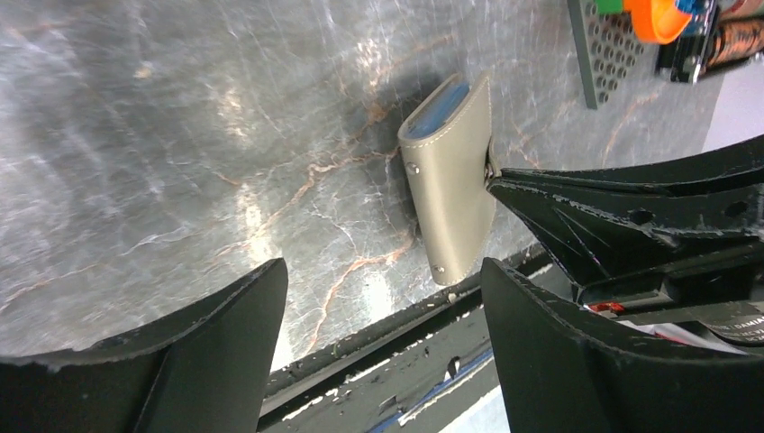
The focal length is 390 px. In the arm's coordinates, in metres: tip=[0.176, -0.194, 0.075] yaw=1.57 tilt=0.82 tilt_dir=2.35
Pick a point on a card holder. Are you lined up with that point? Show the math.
Card holder: at (444, 133)
Going straight down, the gripper lands at: (303, 219)
Gap right in the picture ≈ 0.054 m
Gap up in the picture ≈ 0.044 m
Picture right, in the arm's axes = (cos(yaw), sin(yaw)) = (cos(1.57), sin(1.57)) = (0.001, 1.000)
Picture up, in the arm's axes = (-sin(yaw), cos(yaw)) = (-1.000, 0.001)
Move = gap right * picture right + gap up * picture up = 0.054 * (0.001, 1.000) + 0.044 * (-1.000, 0.001) = (-0.044, 0.054) m
Goal = tip + move = (0.176, -0.194) + (-0.044, 0.054) = (0.132, -0.140) m
Length of the move = sqrt((-0.044)^2 + 0.054^2) = 0.070 m
Lined up (within 0.02 m)? 0.070 >= 0.02, so no
